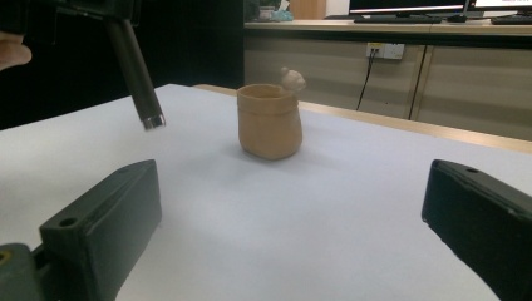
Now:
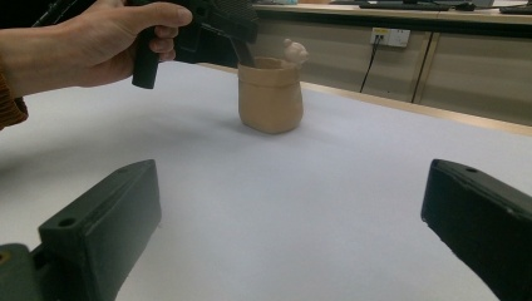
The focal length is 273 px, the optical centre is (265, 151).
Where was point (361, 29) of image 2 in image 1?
[357, 44]
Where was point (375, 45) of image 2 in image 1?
[371, 59]
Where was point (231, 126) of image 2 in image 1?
[232, 152]
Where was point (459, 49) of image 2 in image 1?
[454, 60]
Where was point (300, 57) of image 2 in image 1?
[298, 84]
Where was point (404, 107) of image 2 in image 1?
[402, 125]
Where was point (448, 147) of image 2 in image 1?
hidden
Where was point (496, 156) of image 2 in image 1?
[496, 176]
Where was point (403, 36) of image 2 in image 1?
[398, 49]
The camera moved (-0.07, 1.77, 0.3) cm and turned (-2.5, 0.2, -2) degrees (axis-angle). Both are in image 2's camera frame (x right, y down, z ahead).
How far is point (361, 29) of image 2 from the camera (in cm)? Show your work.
Same point in image 1: (357, 44)
Lens distortion: small
Without the rotation = (357, 44) rotated by (2.5, -0.2, 2) degrees = (362, 33)
Disparity in y = 33 - 29 = 4 px, too small to triangulate
Estimated depth ≈ 135.9 cm
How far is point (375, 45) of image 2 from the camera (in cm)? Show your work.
Same point in image 1: (371, 59)
Lens distortion: small
Without the rotation = (371, 59) rotated by (2.5, -0.2, 2) degrees = (375, 49)
Disparity in y = 49 - 45 = 4 px, too small to triangulate
Estimated depth ≈ 135.4 cm
